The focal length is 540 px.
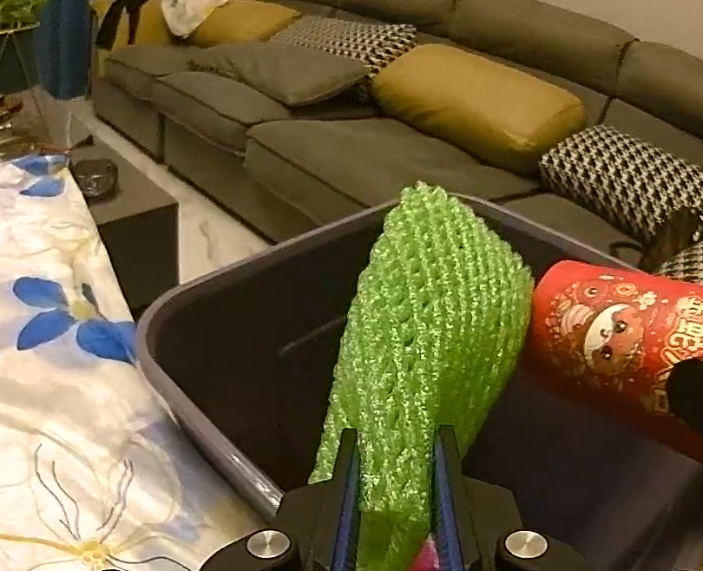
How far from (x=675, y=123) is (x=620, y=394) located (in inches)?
60.58

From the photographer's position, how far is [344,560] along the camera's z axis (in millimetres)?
76

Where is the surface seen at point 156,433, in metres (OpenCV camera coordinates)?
(-0.085, 0.062, 0.211)

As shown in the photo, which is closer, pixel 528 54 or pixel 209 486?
pixel 209 486

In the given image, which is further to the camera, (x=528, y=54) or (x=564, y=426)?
(x=528, y=54)

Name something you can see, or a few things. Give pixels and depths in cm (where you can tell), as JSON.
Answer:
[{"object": "dark purple bin", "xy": [198, 319], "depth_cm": 23.7}, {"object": "cup", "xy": [632, 345], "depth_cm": 14.6}, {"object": "green foam net sleeve", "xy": [432, 319]}, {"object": "grey sofa", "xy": [362, 157], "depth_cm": 129.8}]

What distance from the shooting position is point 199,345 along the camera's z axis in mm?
240

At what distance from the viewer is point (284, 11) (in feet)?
6.803

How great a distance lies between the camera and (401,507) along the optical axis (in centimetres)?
9.8

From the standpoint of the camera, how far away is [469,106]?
4.746 ft

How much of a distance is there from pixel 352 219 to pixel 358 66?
1535 mm

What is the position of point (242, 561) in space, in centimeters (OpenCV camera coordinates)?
(-1.7, 4.1, 7.1)

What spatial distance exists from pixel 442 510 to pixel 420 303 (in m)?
0.056

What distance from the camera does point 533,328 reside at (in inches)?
7.10

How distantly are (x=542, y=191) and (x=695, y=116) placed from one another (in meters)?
0.547

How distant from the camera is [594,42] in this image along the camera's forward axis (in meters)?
1.399

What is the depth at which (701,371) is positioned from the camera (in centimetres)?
12.0

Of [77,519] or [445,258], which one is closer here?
[445,258]
